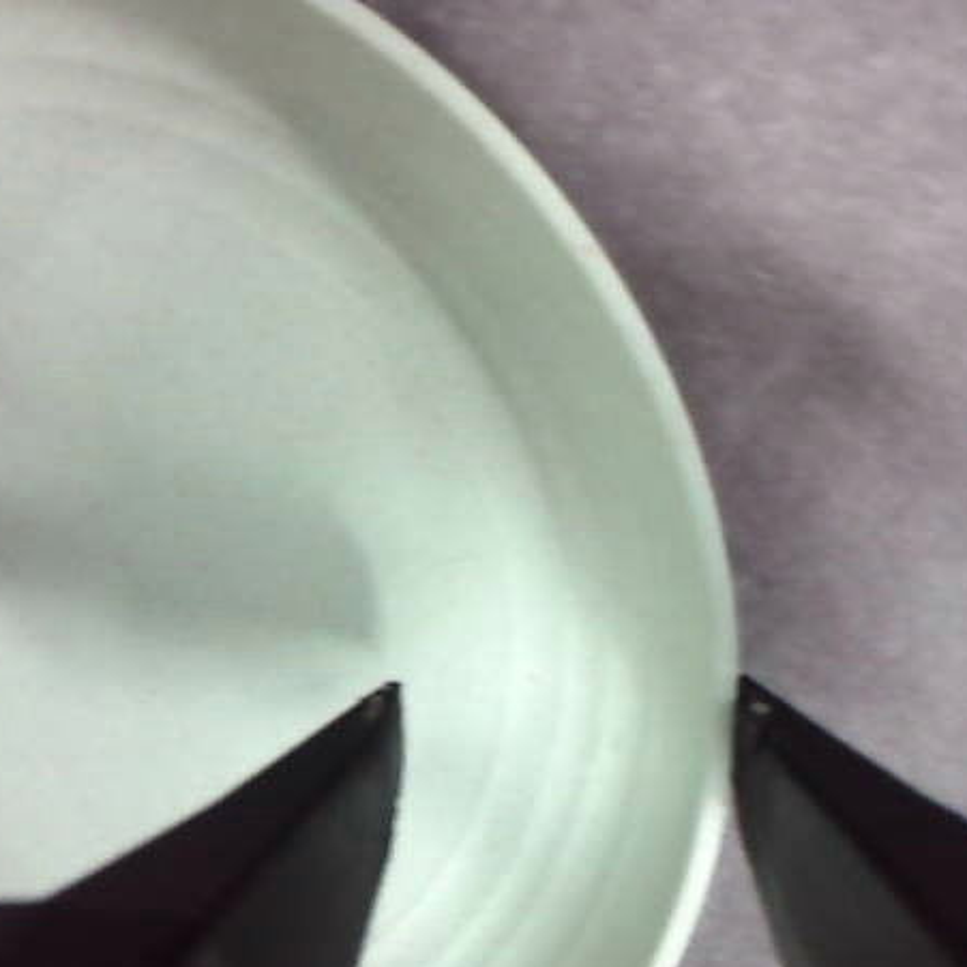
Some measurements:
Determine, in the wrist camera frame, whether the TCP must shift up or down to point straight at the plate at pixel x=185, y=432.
Up.
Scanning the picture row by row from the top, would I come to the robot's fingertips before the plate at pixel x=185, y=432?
No.
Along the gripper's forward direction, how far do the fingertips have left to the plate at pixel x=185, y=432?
~2.8cm.
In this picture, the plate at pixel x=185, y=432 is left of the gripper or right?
Left.
